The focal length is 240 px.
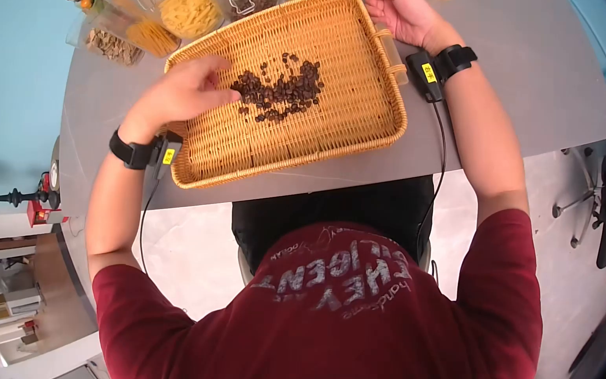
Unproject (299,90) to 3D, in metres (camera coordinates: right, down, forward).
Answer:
(-0.003, -0.140, 0.324)

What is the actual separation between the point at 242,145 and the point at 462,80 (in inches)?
13.01

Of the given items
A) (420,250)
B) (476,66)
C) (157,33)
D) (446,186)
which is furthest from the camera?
(446,186)

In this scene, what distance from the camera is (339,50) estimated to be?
31.8cm

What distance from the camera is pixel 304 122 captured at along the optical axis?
0.337m

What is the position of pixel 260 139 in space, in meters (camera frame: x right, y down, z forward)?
(-0.063, -0.075, 0.352)

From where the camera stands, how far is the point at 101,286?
21.2 centimetres

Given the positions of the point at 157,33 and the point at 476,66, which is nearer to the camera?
the point at 476,66

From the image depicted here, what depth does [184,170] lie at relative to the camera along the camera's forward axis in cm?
36.8

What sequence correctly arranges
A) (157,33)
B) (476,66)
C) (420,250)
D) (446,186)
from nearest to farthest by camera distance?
(476,66) → (157,33) → (420,250) → (446,186)

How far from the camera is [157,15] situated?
290 mm

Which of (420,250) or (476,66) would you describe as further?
(420,250)

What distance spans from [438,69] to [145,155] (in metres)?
0.400

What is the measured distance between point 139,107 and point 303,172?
0.240 metres

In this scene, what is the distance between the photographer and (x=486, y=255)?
22.0 cm

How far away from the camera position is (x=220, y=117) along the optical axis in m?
0.363

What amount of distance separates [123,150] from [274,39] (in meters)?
0.287

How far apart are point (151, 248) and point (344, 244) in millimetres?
1275

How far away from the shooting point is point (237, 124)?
358mm

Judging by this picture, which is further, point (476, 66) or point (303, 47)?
point (303, 47)

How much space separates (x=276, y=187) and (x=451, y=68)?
30.3 cm

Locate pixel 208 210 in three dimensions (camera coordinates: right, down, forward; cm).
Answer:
(-52.6, 12.2, 127.6)

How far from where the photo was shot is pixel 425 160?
312mm
